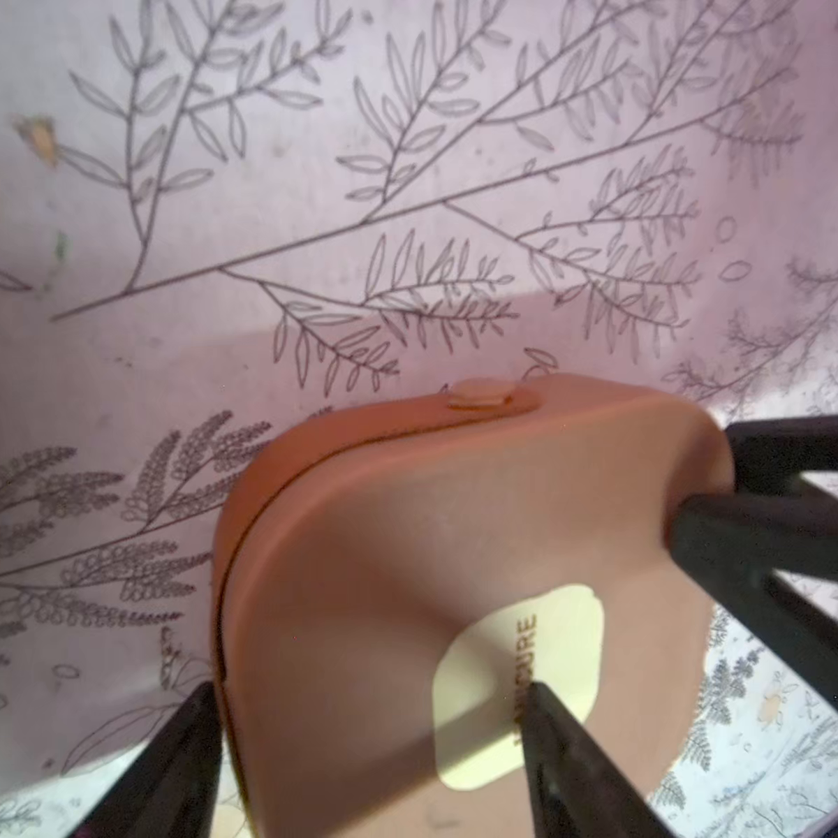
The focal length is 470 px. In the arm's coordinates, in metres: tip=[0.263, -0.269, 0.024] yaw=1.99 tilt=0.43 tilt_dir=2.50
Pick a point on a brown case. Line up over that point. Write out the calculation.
Brown case: pixel (426, 525)
Where the gripper would land: (378, 696)
Offset right in the image ≈ 0.003 m
Offset up in the image ≈ 0.041 m
Image right, in the arm's axes = (cos(yaw), sin(yaw)) = (cos(1.99), sin(1.99)) = (-0.407, 0.913)
Image up, in the arm's axes = (-sin(yaw), cos(yaw)) = (-0.913, -0.407)
Move = offset right · image right + offset up · image up = 0.003 · (-0.407, 0.913) + 0.041 · (-0.913, -0.407) = (-0.039, -0.014) m
New position = tip + move = (0.263, -0.269) + (-0.039, -0.014) = (0.224, -0.283) m
Distance to move = √((-0.039)² + (-0.014)²) = 0.041 m
Lined up before moving (within 0.02 m)? 0.041 ≥ 0.02, so no
